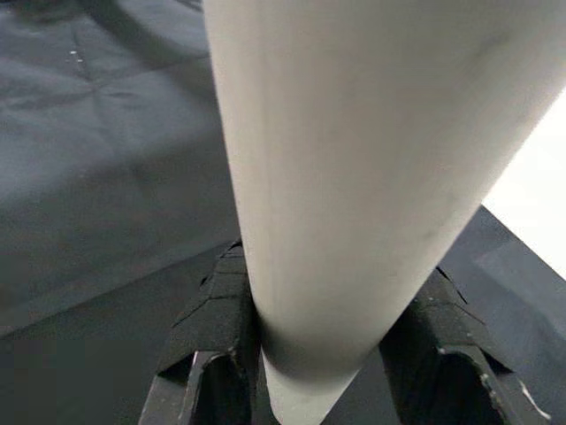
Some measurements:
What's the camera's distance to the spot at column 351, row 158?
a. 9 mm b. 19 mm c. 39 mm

c. 39 mm

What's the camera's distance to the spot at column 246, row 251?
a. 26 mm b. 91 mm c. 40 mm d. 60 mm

d. 60 mm

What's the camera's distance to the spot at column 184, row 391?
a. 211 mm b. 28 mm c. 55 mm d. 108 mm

c. 55 mm

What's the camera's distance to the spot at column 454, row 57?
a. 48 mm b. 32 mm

b. 32 mm

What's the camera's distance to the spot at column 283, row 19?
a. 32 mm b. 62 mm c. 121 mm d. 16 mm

a. 32 mm

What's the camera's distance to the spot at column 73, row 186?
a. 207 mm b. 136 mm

a. 207 mm

